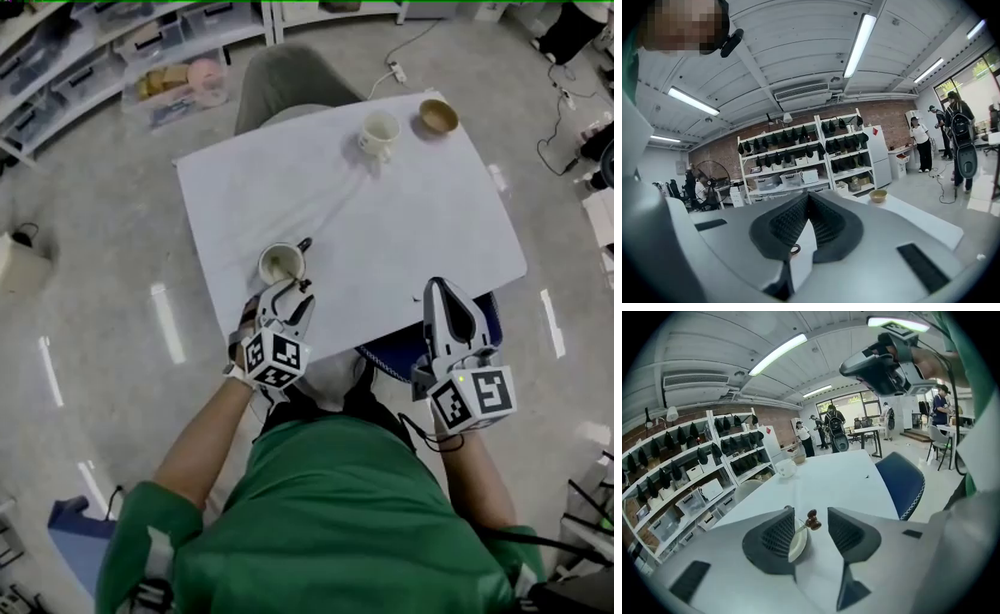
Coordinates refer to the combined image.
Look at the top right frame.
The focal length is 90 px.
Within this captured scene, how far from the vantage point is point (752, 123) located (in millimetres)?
2848

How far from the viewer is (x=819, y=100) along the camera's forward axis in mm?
2547

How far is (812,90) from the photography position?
2.133 m

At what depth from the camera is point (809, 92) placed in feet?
7.080

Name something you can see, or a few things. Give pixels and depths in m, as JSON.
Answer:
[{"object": "bowl", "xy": [877, 195], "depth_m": 0.545}]

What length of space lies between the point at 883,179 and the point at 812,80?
3.355 m

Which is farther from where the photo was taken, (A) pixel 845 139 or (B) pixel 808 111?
(B) pixel 808 111

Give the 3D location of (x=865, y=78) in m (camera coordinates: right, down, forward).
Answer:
(1.718, -2.251, 2.231)

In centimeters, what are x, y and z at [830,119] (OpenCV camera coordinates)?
(47.1, -76.2, 213.9)

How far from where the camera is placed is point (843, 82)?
7.636 ft

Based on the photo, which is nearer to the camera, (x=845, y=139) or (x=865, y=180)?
(x=845, y=139)

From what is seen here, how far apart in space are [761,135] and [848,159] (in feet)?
7.245

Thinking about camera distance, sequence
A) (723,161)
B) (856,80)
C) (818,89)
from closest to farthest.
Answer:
1. (818,89)
2. (856,80)
3. (723,161)

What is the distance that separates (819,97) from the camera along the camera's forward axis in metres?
2.420

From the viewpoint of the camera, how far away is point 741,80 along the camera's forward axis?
4.828 ft

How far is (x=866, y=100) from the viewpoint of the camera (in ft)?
9.057

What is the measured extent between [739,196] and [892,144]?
18.174 ft

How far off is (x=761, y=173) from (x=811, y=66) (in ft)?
9.274
